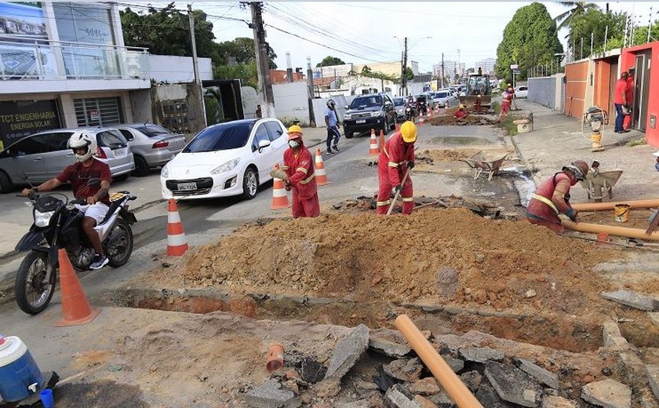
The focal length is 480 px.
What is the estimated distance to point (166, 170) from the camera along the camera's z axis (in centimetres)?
1001

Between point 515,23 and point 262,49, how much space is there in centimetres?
5367

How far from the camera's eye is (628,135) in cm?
1431

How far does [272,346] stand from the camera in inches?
151

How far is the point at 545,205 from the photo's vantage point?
20.7 ft

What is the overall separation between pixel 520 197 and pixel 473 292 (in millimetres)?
5139

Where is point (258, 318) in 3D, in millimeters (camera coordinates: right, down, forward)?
(-759, 1228, 5133)

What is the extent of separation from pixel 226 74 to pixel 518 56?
41899 mm

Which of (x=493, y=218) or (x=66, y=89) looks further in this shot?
(x=66, y=89)

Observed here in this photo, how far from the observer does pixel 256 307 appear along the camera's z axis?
5.21 metres

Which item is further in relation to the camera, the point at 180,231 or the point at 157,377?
the point at 180,231

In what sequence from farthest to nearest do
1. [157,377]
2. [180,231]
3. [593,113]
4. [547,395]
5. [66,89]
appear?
1. [66,89]
2. [593,113]
3. [180,231]
4. [157,377]
5. [547,395]

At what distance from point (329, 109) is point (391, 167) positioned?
1040 centimetres

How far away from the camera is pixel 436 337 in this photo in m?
3.90

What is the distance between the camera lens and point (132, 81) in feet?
66.2

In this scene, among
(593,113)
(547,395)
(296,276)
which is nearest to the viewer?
(547,395)

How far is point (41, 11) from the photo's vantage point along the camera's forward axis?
1941 centimetres

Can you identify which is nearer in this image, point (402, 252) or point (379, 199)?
point (402, 252)

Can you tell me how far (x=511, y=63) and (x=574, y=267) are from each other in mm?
65854

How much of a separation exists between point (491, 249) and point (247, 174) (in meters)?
6.24

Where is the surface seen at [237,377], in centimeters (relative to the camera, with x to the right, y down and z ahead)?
(-69, 131, 361)

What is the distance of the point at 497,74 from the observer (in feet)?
248

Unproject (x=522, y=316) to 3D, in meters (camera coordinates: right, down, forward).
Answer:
(1.77, 1.03, 4.41)
